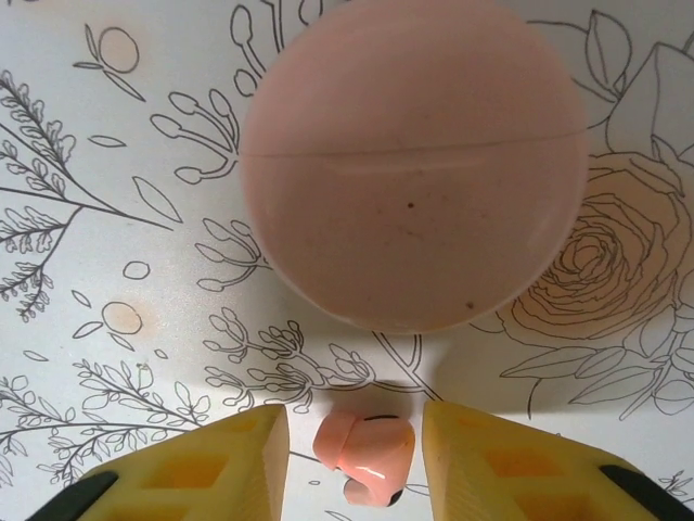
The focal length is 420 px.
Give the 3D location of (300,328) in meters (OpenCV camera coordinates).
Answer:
(-0.011, 0.015, 0.091)

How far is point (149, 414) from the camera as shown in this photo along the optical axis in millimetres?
106

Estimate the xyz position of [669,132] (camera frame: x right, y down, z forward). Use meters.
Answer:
(0.052, -0.021, 0.068)

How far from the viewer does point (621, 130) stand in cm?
6.8

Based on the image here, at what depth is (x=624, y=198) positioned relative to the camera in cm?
7.3

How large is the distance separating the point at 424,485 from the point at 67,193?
0.351 ft

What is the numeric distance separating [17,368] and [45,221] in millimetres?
44

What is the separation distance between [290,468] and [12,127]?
9.8 cm

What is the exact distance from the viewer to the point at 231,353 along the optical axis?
95 mm

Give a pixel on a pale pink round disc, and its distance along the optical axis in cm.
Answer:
(413,163), 5.4 cm

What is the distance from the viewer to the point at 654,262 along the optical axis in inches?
3.06

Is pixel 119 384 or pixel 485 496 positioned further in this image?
pixel 119 384

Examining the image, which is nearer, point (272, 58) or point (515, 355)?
point (272, 58)

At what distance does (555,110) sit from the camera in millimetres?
51

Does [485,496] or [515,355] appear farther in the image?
[515,355]

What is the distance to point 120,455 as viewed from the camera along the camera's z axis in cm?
11.4

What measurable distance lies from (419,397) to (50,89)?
94 mm

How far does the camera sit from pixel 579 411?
0.095 metres
